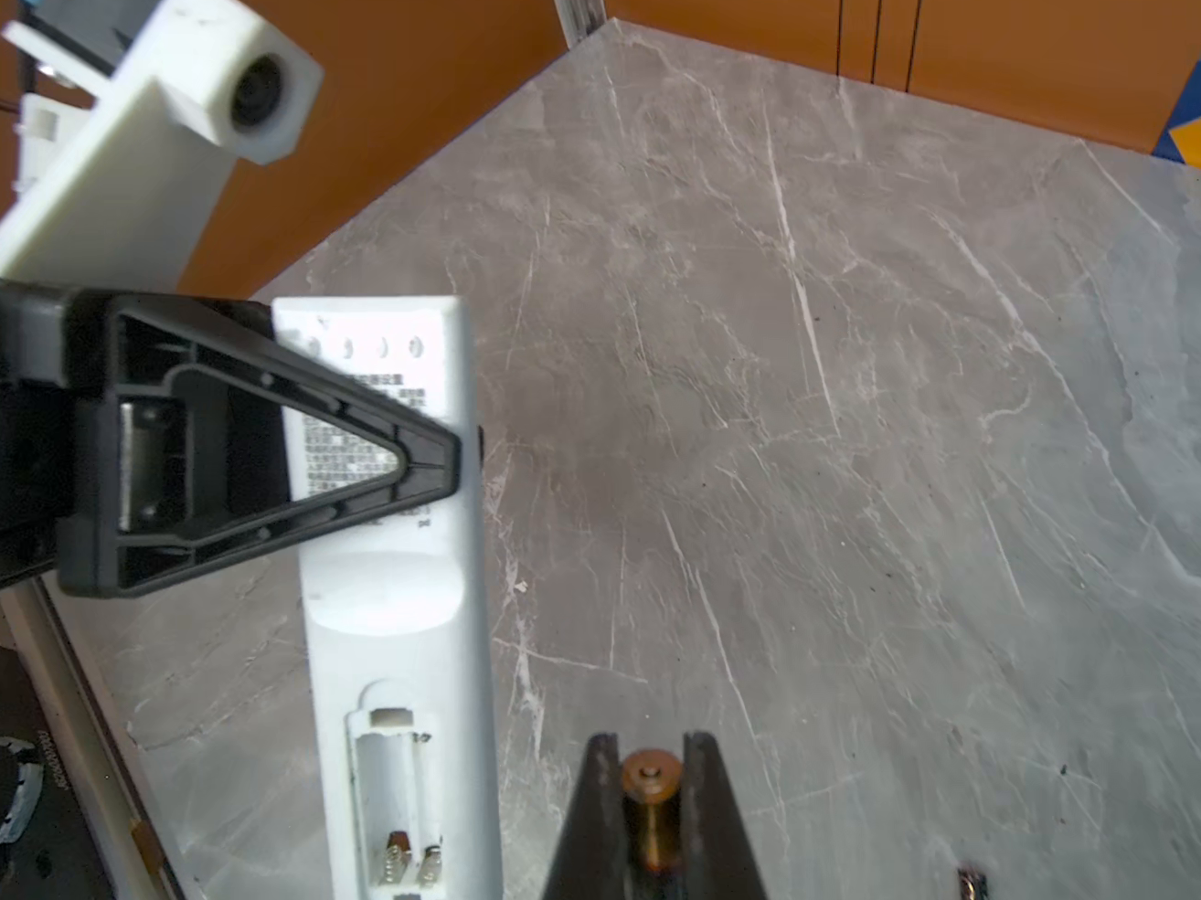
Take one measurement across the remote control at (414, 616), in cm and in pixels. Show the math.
True size ≈ 4.9 cm
Opposite edges: (304, 627), (486, 609)
Size in pixels = √((486 − 304)² + (627 − 609)²) = 183 px
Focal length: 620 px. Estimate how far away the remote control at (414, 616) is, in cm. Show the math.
Depth = focal length × true size / size in pixels = 620 × 4.9 / 183 = 16.6 cm
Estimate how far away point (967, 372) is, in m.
0.382
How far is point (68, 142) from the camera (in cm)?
15.6
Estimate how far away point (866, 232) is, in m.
0.462
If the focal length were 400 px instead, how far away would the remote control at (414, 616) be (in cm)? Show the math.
Depth = focal length × true size / size in pixels = 400 × 4.9 / 183 = 10.7 cm
